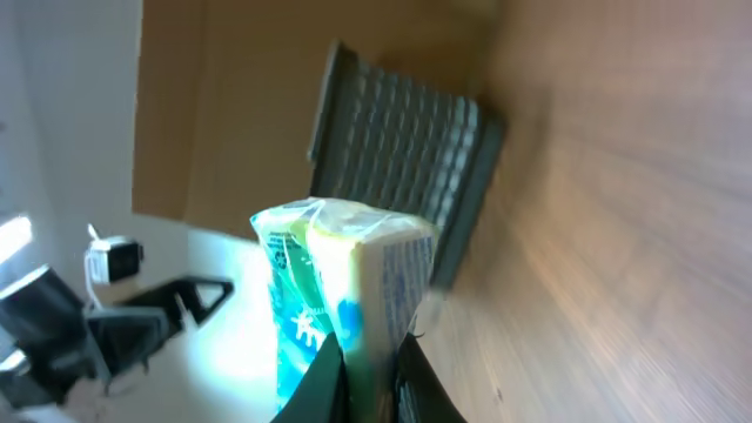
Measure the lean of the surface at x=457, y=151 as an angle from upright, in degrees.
around 1 degree

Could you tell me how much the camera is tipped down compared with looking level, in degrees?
around 6 degrees

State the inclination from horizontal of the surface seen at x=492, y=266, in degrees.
around 0 degrees

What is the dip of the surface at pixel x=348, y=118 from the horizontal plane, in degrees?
around 64 degrees

